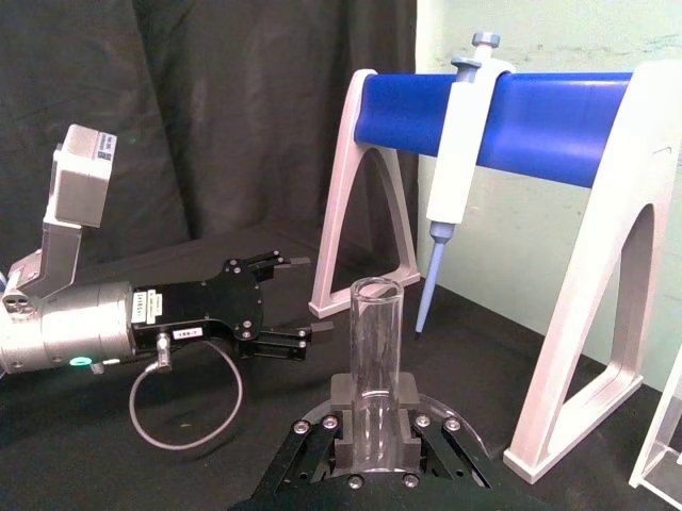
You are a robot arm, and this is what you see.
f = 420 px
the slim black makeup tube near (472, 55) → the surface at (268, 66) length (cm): not in frame
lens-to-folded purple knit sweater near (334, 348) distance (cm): not in frame
distance between the surface at (82, 171) and the tube near (374, 358) (cm): 18
